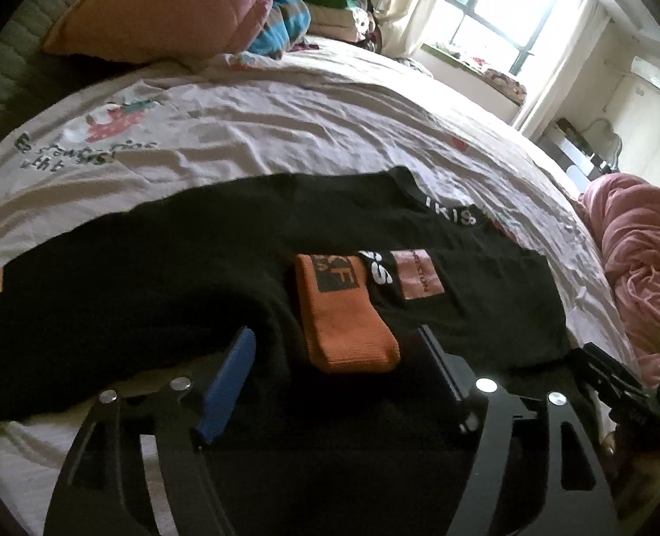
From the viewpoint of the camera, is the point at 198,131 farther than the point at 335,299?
Yes

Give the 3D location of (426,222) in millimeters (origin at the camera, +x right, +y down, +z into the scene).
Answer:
(102, -47, 270)

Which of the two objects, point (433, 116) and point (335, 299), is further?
point (433, 116)

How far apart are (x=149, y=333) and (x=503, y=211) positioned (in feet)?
1.62

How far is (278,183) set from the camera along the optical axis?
0.23 m

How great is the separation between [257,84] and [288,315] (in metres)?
0.41

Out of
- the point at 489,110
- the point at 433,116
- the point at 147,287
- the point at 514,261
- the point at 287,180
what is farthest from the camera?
the point at 489,110

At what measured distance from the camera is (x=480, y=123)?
84.4 centimetres

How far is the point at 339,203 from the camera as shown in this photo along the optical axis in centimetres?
24.0

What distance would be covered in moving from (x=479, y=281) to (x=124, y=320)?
0.30m

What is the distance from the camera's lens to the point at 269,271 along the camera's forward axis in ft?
0.56

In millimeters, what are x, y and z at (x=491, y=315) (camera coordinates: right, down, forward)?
(155, 47, 225)

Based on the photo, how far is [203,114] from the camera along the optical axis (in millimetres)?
274

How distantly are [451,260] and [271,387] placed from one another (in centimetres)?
20.4

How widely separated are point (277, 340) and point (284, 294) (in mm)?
35

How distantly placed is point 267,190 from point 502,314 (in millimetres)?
257

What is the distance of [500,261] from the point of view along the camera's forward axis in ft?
0.92

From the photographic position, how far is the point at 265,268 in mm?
172

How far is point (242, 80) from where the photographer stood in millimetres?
363

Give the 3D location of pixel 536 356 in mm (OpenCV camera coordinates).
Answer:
(218, 94, 212)

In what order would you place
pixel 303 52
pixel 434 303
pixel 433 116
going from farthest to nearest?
pixel 303 52, pixel 433 116, pixel 434 303

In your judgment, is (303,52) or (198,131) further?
(303,52)

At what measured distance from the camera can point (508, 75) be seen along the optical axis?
1808mm
